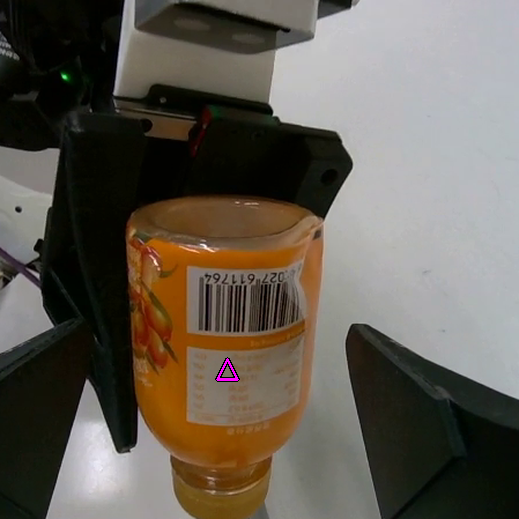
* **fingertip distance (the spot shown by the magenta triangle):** 0.7in
